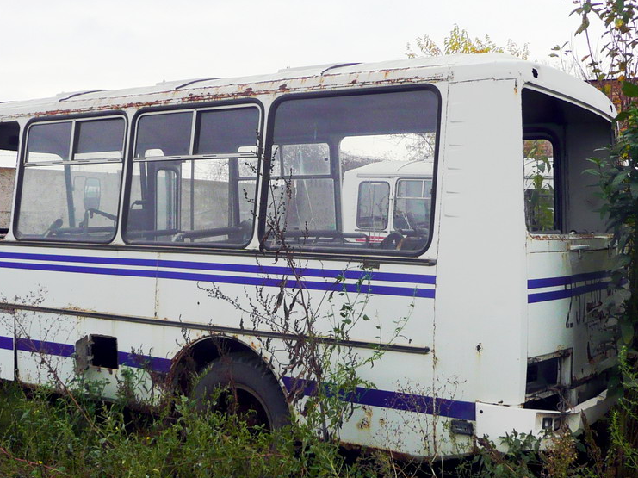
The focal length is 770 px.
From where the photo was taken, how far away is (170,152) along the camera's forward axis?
17.9 ft

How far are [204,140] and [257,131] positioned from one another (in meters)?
0.52

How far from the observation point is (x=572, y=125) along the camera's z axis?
5.44m

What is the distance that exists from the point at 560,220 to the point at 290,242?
6.79 ft

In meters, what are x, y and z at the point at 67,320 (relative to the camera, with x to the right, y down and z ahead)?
(-1.89, 0.61, 5.83)

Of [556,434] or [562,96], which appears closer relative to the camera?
[556,434]

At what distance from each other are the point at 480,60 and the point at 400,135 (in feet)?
1.97

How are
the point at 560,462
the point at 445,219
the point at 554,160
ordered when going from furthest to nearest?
the point at 554,160, the point at 445,219, the point at 560,462

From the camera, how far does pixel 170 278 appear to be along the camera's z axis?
5.22 metres

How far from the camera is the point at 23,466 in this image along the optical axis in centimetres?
391

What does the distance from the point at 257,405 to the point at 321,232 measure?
120 centimetres

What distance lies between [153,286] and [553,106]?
9.67ft

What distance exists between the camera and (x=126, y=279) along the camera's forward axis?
5479 mm

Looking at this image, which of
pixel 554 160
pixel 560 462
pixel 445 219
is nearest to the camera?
pixel 560 462

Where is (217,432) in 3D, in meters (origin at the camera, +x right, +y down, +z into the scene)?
(-0.51, 0.96, 3.85)

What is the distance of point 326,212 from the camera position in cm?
478

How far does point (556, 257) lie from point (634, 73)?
224 inches

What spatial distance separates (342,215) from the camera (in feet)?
15.6

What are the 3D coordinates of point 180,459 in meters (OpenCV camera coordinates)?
(-0.71, 1.13, 3.97)

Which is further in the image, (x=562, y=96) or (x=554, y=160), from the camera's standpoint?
(x=554, y=160)

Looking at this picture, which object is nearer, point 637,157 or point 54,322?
point 637,157

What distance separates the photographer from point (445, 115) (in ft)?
13.8

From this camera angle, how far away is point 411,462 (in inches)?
165
